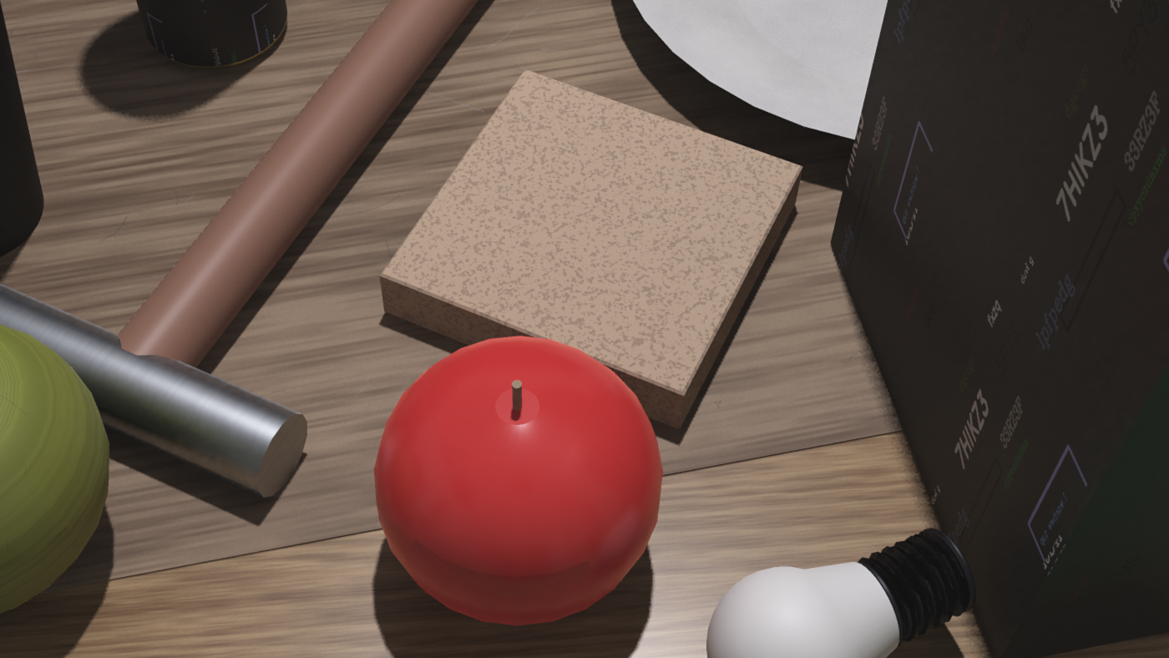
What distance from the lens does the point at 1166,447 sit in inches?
13.72

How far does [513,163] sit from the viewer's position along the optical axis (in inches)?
20.47

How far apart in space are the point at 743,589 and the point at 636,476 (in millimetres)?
42

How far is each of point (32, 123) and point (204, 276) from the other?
120mm

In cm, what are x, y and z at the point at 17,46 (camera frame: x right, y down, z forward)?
(-21.1, -10.5, 57.7)

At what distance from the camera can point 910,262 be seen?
1.493 feet

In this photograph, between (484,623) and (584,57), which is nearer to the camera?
(484,623)

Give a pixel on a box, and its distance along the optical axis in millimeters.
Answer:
(596,238), 501 millimeters

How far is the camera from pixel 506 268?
0.493 metres

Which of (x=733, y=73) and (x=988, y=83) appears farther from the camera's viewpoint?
(x=733, y=73)

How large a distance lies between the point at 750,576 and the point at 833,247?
149 mm

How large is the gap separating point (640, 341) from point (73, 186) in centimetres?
21.0

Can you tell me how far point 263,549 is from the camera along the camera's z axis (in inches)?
17.91

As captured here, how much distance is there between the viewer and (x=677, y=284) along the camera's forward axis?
1.611 ft

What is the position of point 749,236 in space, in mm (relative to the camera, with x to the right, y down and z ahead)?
(54, -30, 503)

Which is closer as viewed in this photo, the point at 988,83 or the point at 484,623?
the point at 988,83

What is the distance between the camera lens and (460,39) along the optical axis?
58.4 cm

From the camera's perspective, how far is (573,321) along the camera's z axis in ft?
1.580
